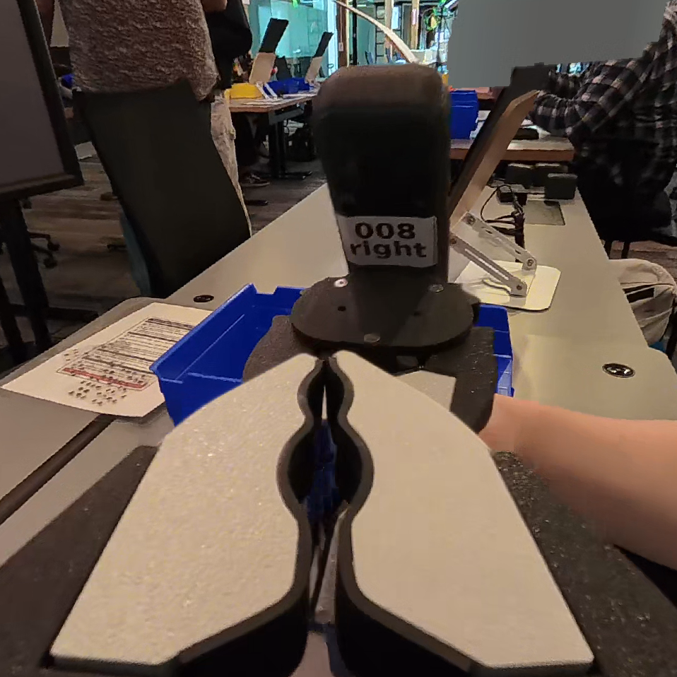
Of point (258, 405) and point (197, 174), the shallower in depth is point (258, 405).
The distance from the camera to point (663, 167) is 2.08 m.
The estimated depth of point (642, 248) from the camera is 3.48 m.
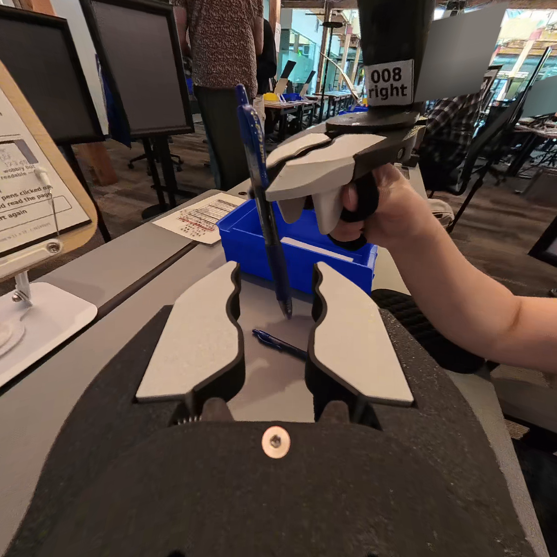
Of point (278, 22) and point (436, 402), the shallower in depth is point (436, 402).
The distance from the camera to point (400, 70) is 0.17 m.
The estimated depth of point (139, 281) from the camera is 0.44 m.
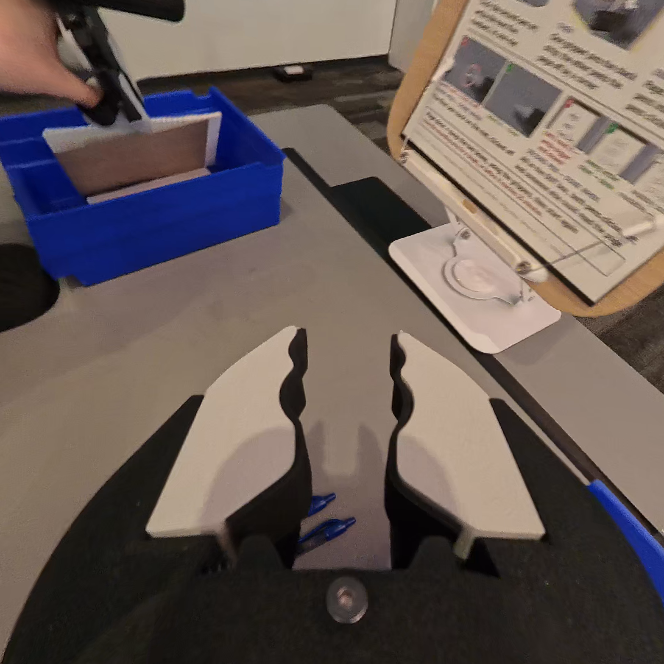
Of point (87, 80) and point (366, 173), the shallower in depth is point (87, 80).
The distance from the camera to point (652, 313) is 1.51 m.
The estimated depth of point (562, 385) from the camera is 0.39 m.
